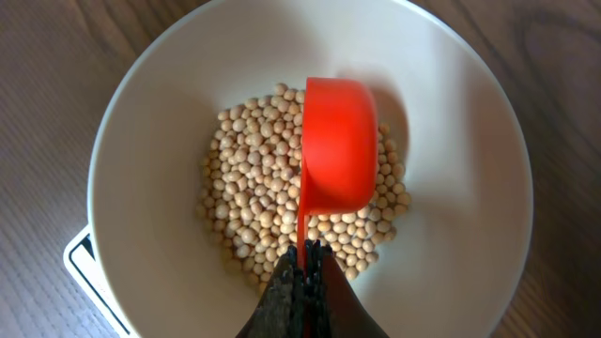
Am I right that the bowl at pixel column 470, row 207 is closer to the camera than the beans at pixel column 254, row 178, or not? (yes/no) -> yes
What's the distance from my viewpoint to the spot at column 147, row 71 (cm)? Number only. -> 12.3
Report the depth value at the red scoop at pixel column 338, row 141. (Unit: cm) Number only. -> 11.3
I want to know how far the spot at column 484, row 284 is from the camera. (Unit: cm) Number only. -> 11.6
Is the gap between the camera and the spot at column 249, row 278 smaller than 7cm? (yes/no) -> no
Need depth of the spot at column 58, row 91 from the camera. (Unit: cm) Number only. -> 22.7
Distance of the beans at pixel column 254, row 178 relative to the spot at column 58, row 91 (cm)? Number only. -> 17.6
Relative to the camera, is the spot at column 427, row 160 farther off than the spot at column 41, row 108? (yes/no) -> no
